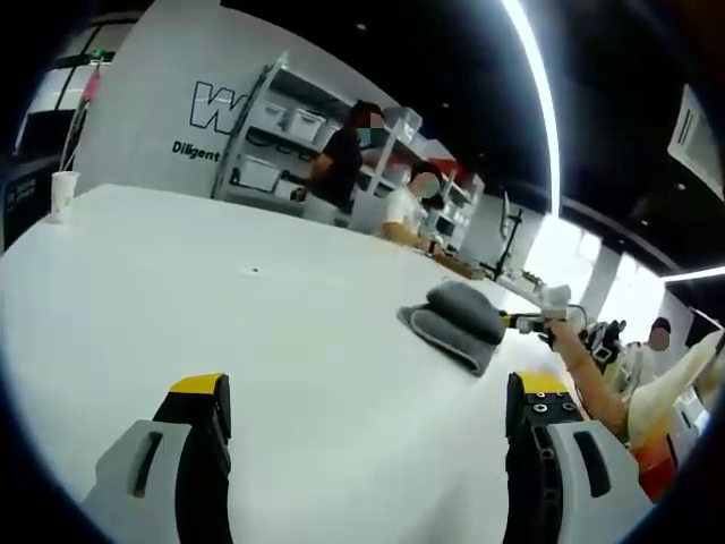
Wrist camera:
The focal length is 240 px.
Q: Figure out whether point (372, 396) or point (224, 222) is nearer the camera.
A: point (372, 396)
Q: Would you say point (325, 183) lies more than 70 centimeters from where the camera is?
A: Yes.
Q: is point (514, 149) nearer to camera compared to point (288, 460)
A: No.
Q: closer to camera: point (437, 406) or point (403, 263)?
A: point (437, 406)
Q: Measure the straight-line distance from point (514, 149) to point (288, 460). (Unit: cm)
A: 439.6
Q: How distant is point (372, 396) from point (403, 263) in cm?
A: 72.8
